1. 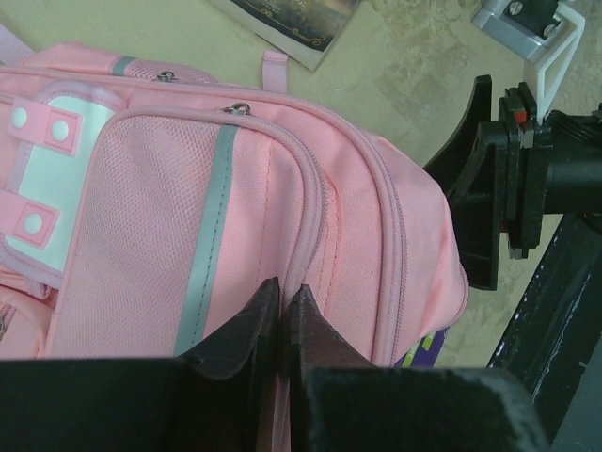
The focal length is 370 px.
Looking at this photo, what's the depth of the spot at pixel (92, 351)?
about 16.5 cm

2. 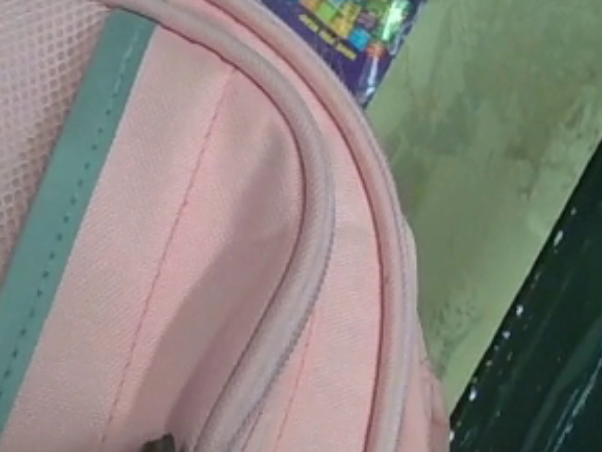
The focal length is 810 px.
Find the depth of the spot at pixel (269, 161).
about 15.6 cm

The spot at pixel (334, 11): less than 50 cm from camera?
yes

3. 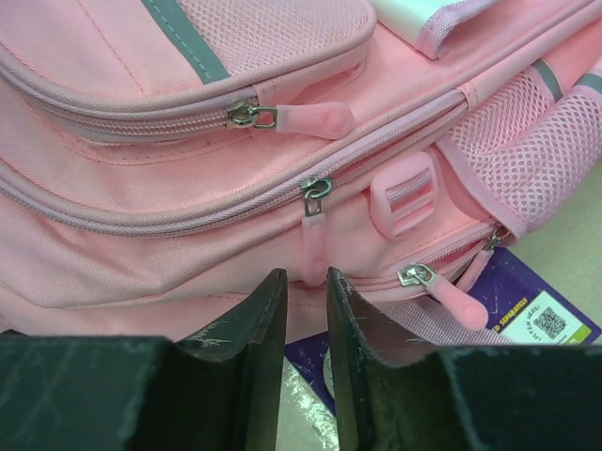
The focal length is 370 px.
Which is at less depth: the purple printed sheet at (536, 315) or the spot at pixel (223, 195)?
the spot at pixel (223, 195)

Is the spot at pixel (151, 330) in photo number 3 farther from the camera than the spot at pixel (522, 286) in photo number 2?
no

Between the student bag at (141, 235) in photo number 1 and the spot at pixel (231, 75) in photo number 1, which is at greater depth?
the spot at pixel (231, 75) in photo number 1

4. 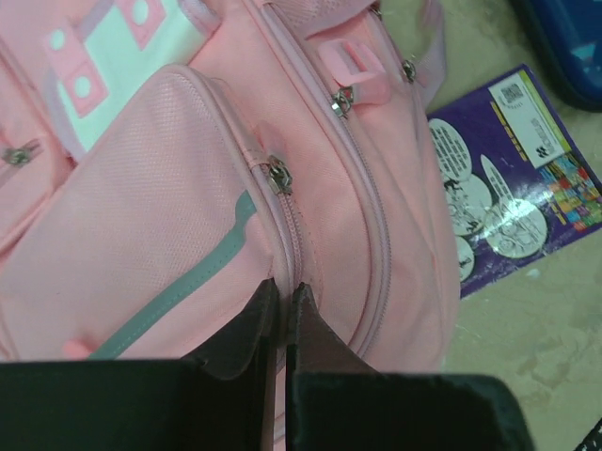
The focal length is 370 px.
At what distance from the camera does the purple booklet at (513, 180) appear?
about 26.2 cm

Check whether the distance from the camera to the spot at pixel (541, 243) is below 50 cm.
yes

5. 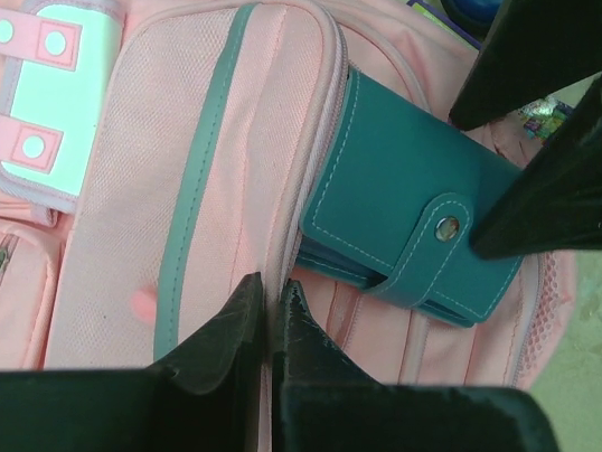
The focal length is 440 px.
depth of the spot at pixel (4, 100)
about 21.3 cm

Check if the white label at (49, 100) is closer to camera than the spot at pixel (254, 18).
no

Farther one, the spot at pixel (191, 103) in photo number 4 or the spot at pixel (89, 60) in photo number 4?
the spot at pixel (89, 60) in photo number 4

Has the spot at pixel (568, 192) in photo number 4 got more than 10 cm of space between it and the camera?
yes

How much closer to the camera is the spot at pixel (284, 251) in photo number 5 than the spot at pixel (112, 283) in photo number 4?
6.1 cm

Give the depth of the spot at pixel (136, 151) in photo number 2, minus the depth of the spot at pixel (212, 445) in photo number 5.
10.5 cm

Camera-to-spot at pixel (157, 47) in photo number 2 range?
about 16.3 cm

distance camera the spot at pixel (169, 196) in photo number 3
about 13.3 cm

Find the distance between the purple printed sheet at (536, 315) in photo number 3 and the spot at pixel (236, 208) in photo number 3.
about 17.0 cm

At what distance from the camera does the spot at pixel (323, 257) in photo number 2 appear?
about 15.0 cm

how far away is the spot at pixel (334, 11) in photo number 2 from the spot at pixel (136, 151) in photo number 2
about 17.3 cm

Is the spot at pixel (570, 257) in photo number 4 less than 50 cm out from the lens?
yes

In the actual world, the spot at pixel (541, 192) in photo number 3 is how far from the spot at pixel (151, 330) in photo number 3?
about 18.3 cm

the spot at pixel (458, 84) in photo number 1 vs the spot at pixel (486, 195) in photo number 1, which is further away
the spot at pixel (458, 84) in photo number 1

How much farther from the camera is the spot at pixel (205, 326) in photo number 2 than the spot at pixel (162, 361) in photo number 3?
11.2 cm

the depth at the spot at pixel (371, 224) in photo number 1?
about 15.5 cm

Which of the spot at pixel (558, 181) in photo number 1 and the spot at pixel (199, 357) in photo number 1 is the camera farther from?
the spot at pixel (558, 181) in photo number 1

